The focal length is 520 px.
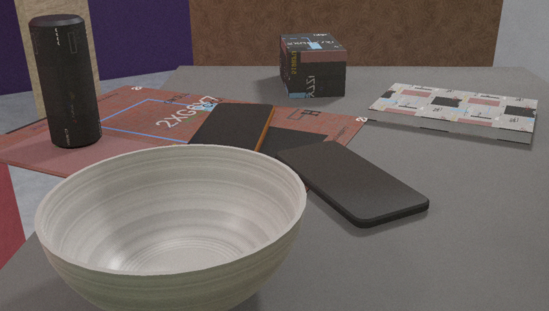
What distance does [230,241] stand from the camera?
0.378m

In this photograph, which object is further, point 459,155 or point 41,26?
point 459,155

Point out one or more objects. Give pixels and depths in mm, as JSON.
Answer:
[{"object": "bowl", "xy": [172, 227], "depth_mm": 389}, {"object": "book", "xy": [457, 112], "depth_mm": 608}, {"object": "phone", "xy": [353, 184], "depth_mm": 456}, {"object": "box", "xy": [312, 65], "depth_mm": 696}]

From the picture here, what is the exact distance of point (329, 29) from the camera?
1015 mm

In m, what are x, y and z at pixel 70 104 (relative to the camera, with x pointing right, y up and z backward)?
(-0.209, 0.052, -0.533)

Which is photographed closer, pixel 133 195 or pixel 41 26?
pixel 133 195

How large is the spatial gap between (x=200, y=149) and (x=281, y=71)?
1.378ft

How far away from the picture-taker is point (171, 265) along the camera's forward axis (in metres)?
0.359

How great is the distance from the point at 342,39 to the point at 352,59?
4.6cm

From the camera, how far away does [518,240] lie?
1.282ft

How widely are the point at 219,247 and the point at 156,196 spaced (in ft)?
0.204

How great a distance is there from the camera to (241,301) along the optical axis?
0.294m

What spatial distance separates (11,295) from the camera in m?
0.338

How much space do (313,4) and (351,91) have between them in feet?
1.066

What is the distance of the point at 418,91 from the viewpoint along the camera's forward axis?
26.91 inches

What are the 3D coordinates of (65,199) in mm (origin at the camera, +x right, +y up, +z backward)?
(-137, -29, -340)

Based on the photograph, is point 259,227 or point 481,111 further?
point 481,111

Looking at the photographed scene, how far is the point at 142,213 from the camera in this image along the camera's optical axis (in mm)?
385
